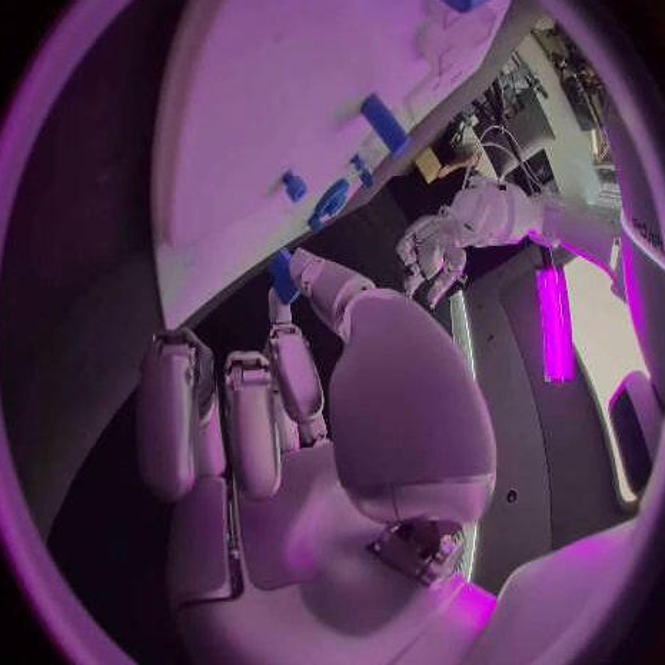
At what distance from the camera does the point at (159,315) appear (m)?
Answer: Approx. 0.114 m
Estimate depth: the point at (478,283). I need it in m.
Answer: Approx. 2.289 m
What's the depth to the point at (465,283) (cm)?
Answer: Approx. 248.8 cm
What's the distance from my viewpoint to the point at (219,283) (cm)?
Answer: Approx. 18.2 cm
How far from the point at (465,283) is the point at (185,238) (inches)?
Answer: Approx. 127.4 in
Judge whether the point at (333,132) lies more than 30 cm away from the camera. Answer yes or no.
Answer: No
